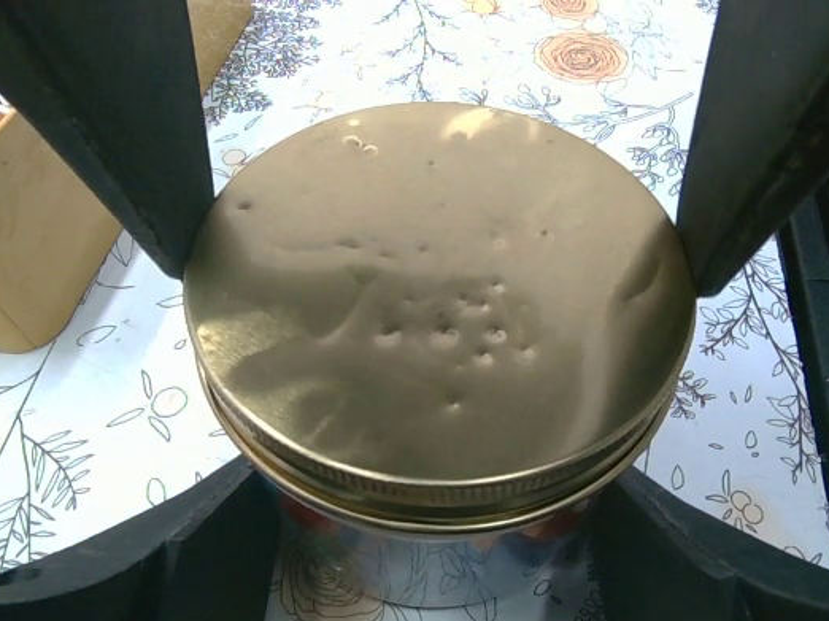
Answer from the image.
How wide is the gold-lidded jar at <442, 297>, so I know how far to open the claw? Around 3.0 inches across.
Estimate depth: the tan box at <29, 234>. 6.2 inches or so.
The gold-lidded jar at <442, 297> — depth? That's 3.7 inches.
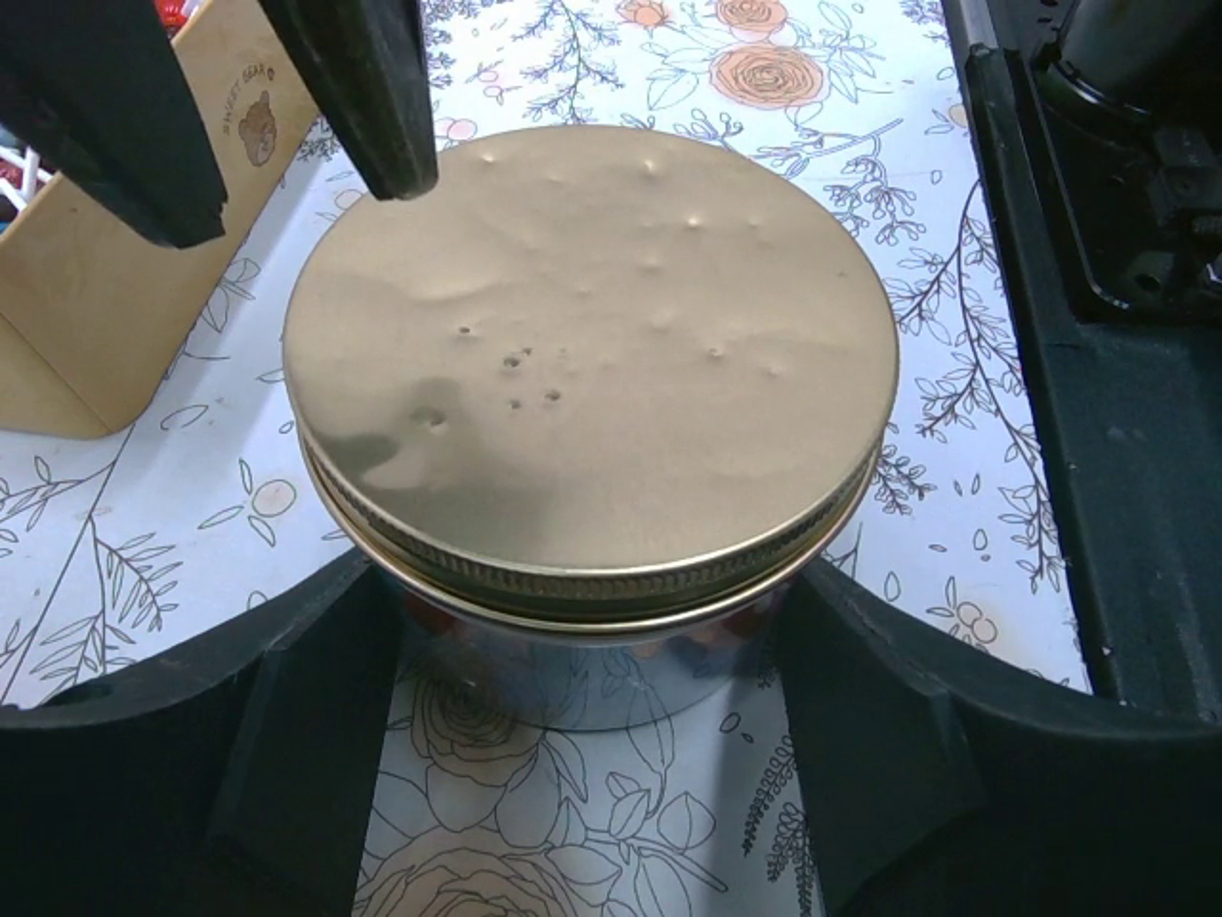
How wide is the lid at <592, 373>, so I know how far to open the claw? Around 3.0 inches across.
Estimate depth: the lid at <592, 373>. 3.7 inches or so.
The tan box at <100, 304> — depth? That's 6.1 inches.
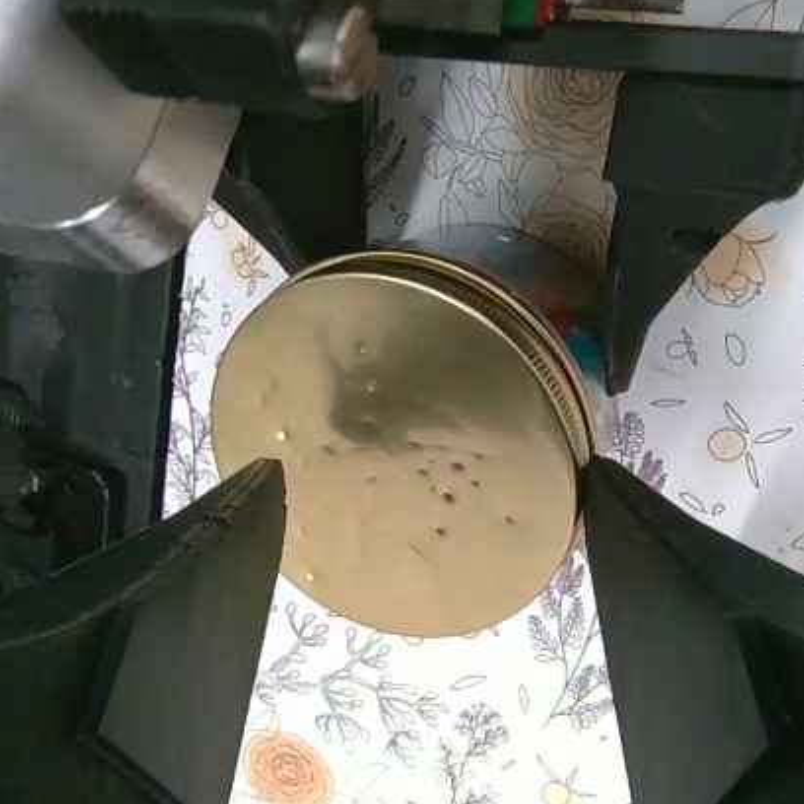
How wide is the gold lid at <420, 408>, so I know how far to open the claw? Around 3.1 inches across.
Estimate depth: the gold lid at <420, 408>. 5.9 inches or so.
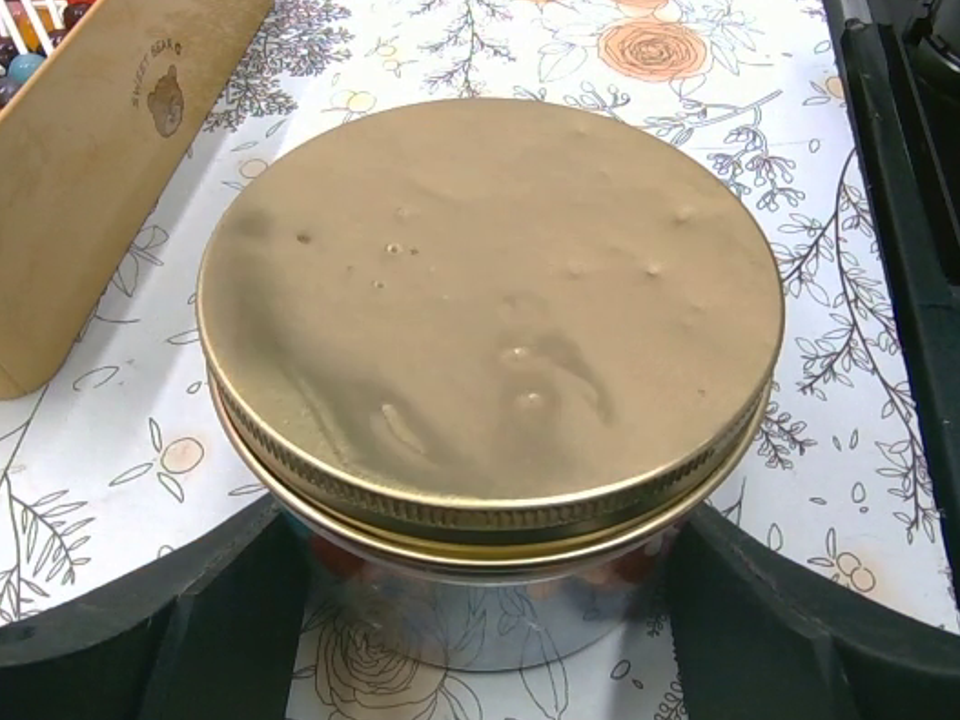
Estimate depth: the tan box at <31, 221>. 6.2 inches or so.
